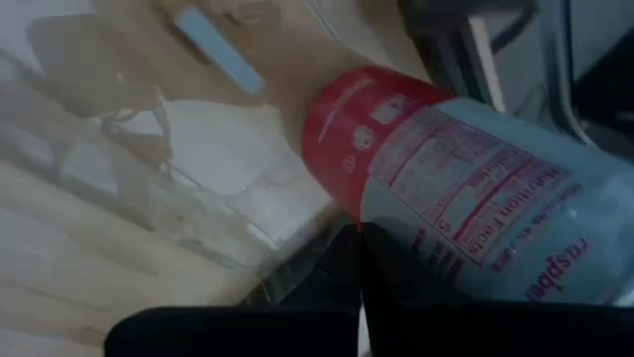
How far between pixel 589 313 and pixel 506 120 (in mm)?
73

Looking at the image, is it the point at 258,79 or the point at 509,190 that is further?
the point at 258,79

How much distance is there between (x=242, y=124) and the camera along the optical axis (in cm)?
15.1

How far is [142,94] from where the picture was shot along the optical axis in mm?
128

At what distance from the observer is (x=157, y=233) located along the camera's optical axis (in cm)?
16.3

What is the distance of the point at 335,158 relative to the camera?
0.393ft

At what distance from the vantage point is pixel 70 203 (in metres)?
0.139

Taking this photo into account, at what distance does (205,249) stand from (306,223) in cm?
6.1

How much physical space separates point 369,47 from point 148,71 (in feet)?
0.325

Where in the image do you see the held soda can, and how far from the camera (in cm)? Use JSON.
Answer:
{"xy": [466, 188], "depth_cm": 8.1}

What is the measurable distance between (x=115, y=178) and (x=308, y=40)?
105mm

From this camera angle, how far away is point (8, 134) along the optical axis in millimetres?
117

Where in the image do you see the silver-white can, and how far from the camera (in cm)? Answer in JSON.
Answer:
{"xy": [495, 228], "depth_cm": 7.3}

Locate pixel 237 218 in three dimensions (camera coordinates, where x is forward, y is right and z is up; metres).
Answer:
(0.178, -0.045, -0.021)

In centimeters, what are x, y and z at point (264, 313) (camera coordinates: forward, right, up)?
(3.5, -0.6, -1.4)

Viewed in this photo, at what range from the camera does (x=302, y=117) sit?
0.161 metres

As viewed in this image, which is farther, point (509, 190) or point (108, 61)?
point (108, 61)

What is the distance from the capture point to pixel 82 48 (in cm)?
11.2

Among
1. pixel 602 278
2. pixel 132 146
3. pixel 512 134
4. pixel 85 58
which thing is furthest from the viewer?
pixel 132 146
